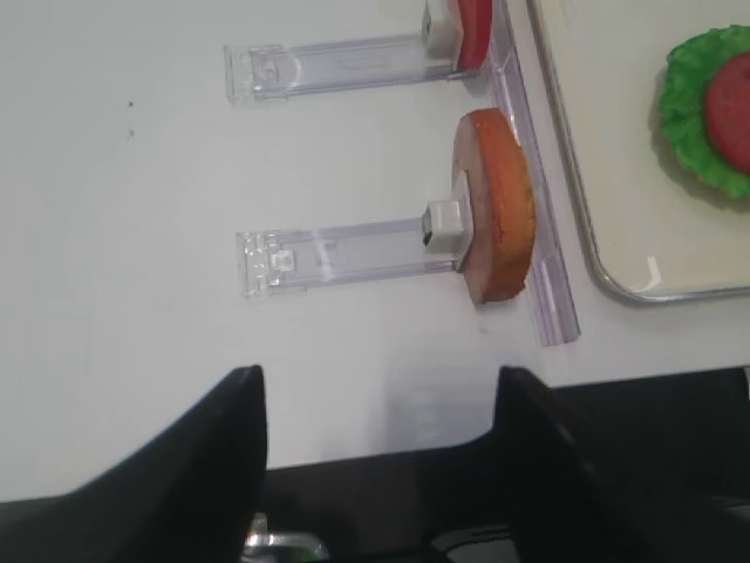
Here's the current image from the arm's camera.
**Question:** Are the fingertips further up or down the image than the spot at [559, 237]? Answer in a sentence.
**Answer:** The fingertips are further down in the image.

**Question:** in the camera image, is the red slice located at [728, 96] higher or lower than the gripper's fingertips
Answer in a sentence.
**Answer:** In the camera image, the red slice located at [728, 96] appears higher than the gripper's fingertips.

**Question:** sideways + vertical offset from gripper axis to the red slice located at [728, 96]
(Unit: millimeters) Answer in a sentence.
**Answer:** Move the gripper 206 millimetres to the right and 33 millimetres up.

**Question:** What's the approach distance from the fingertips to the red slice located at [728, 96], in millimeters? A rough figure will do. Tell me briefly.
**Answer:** About 243 millimetres.

